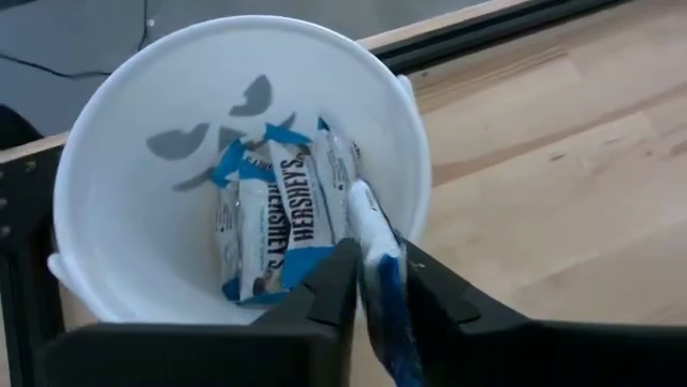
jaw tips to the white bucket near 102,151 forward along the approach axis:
0.05 m
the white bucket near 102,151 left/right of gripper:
Left
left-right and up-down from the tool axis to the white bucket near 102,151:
0.12 m left, 0.02 m up
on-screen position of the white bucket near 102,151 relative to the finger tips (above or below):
Above
